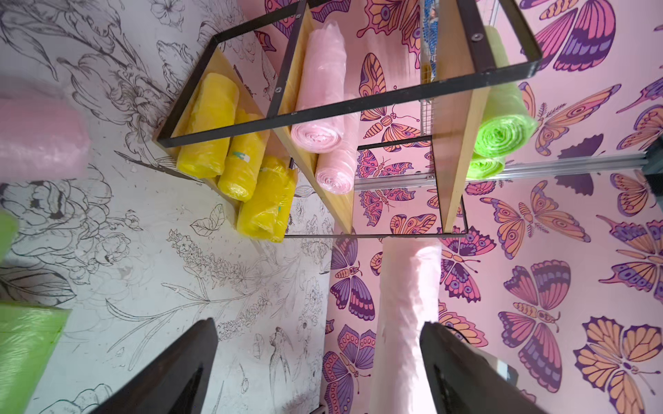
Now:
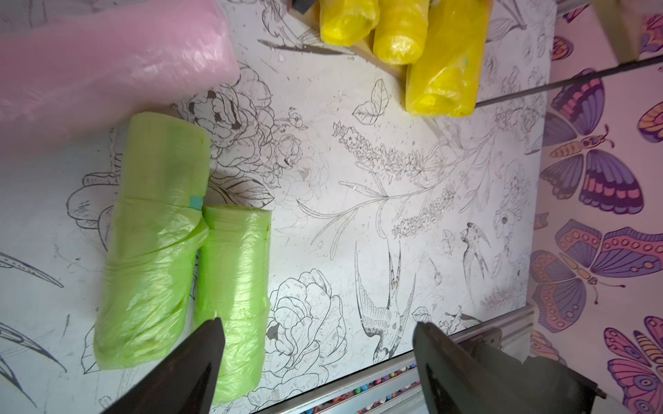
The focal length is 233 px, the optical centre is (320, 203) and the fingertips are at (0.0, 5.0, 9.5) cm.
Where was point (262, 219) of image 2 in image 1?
[57, 318]
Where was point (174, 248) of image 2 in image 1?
out of view
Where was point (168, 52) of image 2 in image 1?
[12, 148]
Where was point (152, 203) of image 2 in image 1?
out of view
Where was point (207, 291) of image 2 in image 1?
out of view
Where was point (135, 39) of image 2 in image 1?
out of view
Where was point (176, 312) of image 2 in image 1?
out of view
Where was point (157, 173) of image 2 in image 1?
out of view
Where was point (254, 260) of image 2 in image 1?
[24, 369]
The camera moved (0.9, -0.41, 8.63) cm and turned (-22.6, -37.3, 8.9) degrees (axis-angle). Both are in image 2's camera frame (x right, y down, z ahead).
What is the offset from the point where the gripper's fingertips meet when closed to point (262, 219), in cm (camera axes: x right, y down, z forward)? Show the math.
Match in image 1: (57, 318)
Lens distortion: small, but non-square pixels can throw off triangulation
Depth: about 17.4 cm
Right of the camera = (x - centre x) * depth / focal length = (262 - 320) * 17.4 / 233 = -4.3 cm
Down from the camera = (y - centre y) * depth / focal length = (219 - 203) * 17.4 / 233 = 1.2 cm
From the fingertips = (right, down, depth) - fingertips = (-4.3, 1.2, 17.4) - (0.0, 5.0, 9.5) = (-4.3, -3.8, 7.9) cm
Between the fingers? no
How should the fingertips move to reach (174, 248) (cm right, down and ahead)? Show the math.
Match in image 1: out of view, so can't triangulate
Depth: about 14.5 cm
Right of the camera: about -9.1 cm
Down from the camera: about 2.6 cm
From the fingertips = (right, down, depth) - fingertips = (-9.1, 2.6, 14.5) - (0.0, 5.0, 9.5) = (-9.1, -2.4, 5.0) cm
Between the fingers? no
